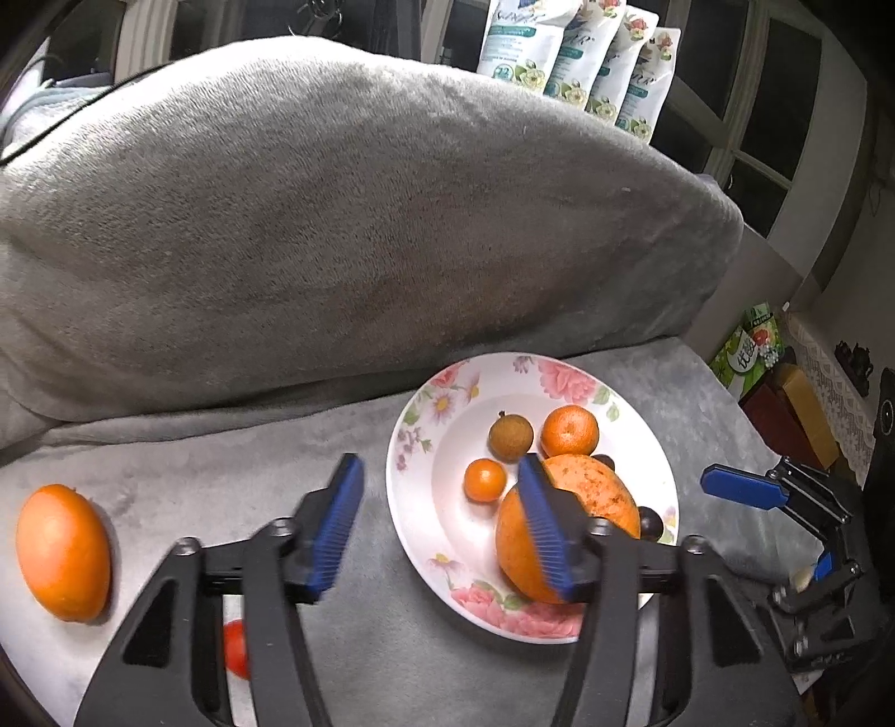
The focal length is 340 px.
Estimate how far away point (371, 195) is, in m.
0.119
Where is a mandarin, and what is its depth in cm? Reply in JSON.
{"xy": [569, 431], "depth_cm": 19.0}
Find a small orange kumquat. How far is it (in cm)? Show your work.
Position in the image: (485, 480)
Opposite edges: (479, 504), (490, 459)
Size in the image = √((490 - 479)² + (504 - 459)²) = 46 px
True size ≈ 2.4 cm
Depth = focal length · true size / size in the image = 340 · 2.4 / 46 = 17.7 cm
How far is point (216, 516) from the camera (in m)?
0.143
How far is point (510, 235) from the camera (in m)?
0.165
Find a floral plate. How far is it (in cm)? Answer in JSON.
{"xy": [415, 431], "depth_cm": 17.9}
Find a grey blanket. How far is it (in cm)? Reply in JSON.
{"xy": [196, 487], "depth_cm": 14.9}
